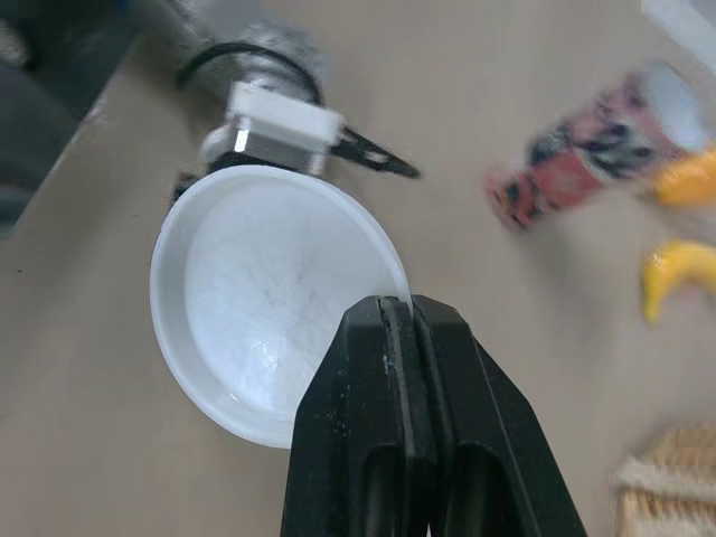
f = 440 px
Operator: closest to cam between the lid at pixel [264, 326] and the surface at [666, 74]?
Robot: lid at pixel [264, 326]
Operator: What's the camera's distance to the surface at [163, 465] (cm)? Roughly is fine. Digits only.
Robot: 23
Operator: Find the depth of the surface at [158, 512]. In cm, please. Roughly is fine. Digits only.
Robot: 22
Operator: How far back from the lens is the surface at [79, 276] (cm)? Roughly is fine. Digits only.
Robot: 24
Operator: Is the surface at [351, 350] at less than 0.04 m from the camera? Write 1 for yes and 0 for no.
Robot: 0
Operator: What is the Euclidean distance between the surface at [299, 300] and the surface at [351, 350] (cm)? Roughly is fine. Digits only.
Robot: 5
